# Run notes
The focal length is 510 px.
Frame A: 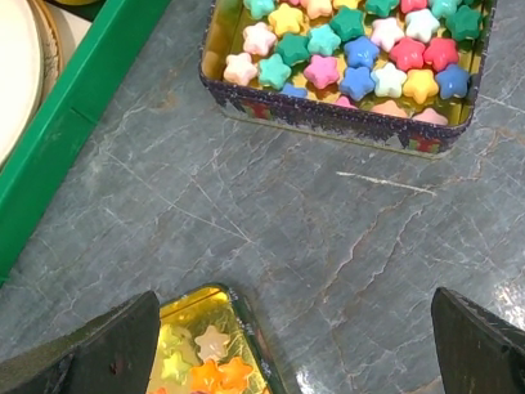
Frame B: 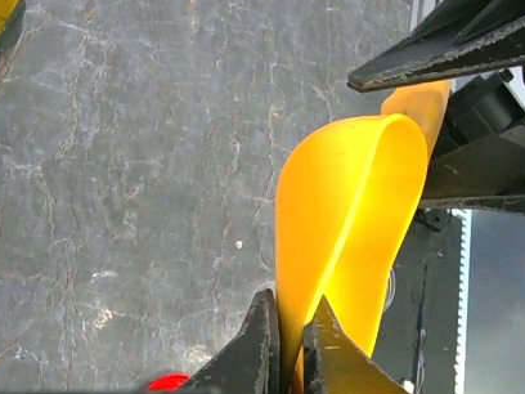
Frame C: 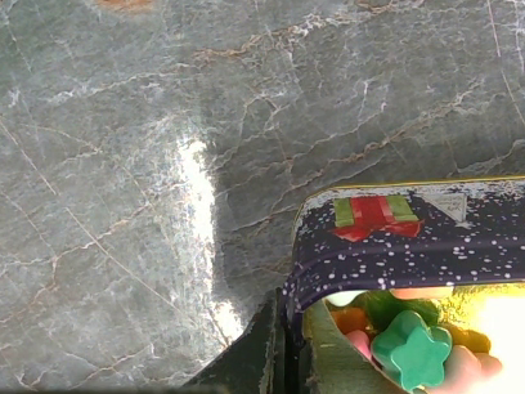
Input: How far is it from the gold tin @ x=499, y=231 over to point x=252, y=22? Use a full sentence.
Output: The gold tin @ x=499, y=231 and point x=252, y=22 sit about 0.094 m from each other.
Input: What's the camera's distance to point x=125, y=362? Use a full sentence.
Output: The depth at point x=125, y=362 is 0.179 m.
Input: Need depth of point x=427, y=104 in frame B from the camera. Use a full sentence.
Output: Relative to the camera, point x=427, y=104 in frame B sits at a depth of 0.203 m.
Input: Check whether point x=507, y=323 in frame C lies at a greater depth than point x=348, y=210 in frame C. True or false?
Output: true
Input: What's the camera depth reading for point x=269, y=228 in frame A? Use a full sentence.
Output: Looking through the camera, point x=269, y=228 in frame A is about 0.345 m away.
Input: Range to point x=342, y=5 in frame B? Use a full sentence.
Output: The camera sees point x=342, y=5 in frame B at a depth of 0.669 m.
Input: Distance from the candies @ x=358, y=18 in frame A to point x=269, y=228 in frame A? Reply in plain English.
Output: Straight-line distance, point x=269, y=228 in frame A to the candies @ x=358, y=18 in frame A: 0.156 m.
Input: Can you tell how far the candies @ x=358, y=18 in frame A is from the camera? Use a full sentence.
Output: In camera coordinates, the candies @ x=358, y=18 in frame A has a depth of 0.350 m.
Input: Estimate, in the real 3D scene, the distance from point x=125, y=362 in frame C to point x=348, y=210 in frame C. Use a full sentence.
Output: From point x=125, y=362 in frame C to point x=348, y=210 in frame C it is 0.104 m.
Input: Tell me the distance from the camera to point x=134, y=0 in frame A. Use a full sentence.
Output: Point x=134, y=0 in frame A appears at a camera distance of 0.342 m.
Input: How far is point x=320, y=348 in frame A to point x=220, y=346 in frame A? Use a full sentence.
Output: A string stretched from point x=320, y=348 in frame A to point x=220, y=346 in frame A would measure 0.064 m.
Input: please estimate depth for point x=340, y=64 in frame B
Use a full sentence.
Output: The estimated depth of point x=340, y=64 in frame B from the camera is 0.624 m.
